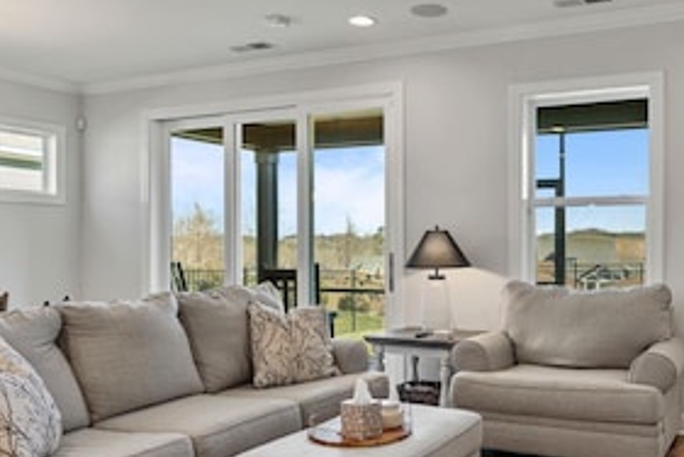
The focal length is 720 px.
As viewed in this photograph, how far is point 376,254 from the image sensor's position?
557cm

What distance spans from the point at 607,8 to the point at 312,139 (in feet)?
8.13

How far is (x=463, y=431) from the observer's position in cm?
284

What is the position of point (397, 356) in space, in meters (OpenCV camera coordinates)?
(0.44, 0.95, 5.31)

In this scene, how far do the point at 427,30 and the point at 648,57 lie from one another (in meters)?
1.50

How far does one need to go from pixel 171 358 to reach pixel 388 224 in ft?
7.51

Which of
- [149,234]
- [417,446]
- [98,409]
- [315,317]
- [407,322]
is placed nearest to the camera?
[417,446]

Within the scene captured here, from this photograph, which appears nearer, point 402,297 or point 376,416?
point 376,416

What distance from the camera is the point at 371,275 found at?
5594 mm

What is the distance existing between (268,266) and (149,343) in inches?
109

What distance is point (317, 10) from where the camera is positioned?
15.6 feet

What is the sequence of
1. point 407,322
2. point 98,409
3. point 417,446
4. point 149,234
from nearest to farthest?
1. point 417,446
2. point 98,409
3. point 407,322
4. point 149,234

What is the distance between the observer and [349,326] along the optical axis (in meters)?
5.71

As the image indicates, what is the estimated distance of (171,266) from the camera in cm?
668

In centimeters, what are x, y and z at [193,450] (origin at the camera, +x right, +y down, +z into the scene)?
(-54, 85, 281)

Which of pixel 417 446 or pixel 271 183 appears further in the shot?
pixel 271 183

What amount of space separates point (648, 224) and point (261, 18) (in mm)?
2841

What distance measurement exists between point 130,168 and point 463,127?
126 inches

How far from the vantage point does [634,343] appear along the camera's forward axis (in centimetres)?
386

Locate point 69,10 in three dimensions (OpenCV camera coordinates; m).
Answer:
(-1.65, -1.34, 4.97)

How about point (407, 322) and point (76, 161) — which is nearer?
point (407, 322)

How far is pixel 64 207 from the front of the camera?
6.97 meters

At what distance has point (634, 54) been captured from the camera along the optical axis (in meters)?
4.40
